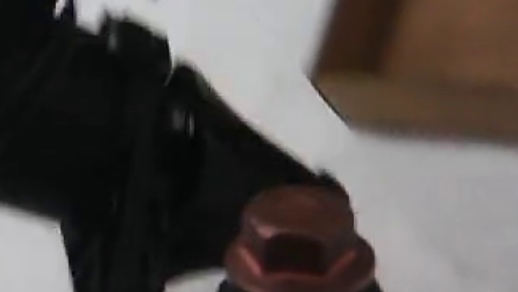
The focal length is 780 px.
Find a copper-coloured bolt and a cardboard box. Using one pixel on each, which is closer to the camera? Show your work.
Copper-coloured bolt: at (297, 248), depth ≈ 9.8 cm
Cardboard box: at (482, 16), depth ≈ 42.7 cm
Depths: 9.8 < 42.7
Answer: copper-coloured bolt
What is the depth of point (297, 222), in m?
0.099
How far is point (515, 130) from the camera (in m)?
0.376
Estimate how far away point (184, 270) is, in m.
0.264
